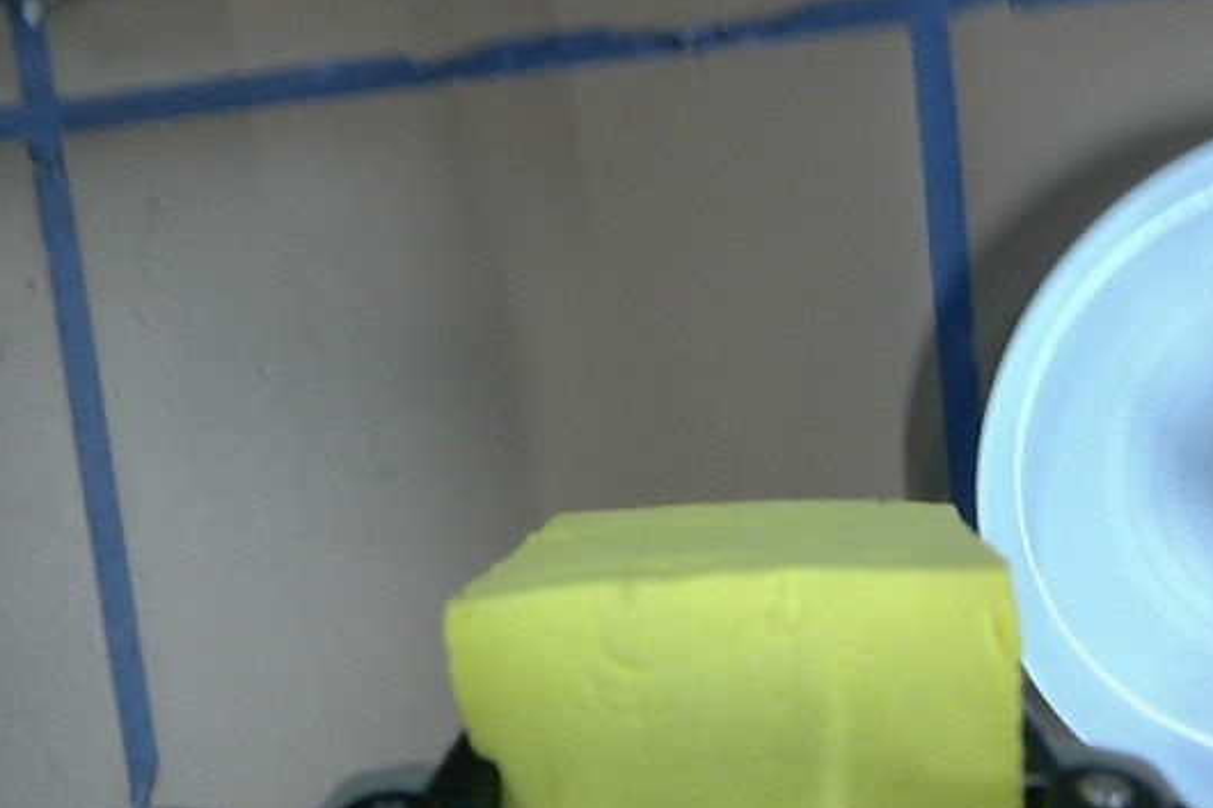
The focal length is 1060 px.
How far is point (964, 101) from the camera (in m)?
0.271
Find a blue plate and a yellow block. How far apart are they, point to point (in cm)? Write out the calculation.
Blue plate: at (1202, 490), depth ≈ 27.2 cm
Yellow block: at (735, 685), depth ≈ 12.5 cm
Offset in the image plane ≈ 13.0 cm
Depth offset = 27.2 - 12.5 = 14.7 cm
Total distance = √(offset in the image plane² + depth offset²) = √(13.0² + 14.7²) = 19.6 cm
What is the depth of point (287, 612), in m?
0.302
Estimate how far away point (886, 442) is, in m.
0.282
